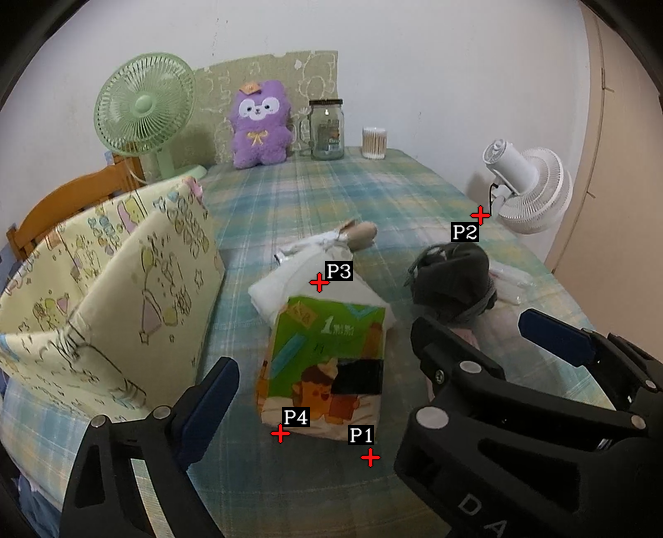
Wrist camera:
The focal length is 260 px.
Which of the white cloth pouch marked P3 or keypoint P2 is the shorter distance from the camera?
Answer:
The white cloth pouch marked P3.
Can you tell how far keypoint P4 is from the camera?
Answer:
0.122 metres.
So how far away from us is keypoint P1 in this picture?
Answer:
0.111 metres.
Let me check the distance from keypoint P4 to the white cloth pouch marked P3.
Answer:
0.101 metres.
